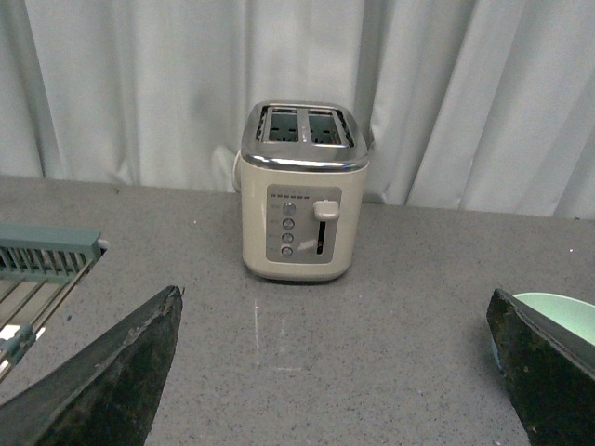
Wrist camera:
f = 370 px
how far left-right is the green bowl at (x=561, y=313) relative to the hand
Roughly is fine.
right: 28 centimetres
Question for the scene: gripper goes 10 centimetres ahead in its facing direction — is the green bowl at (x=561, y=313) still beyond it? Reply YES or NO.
YES
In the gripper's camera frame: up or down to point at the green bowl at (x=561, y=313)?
down
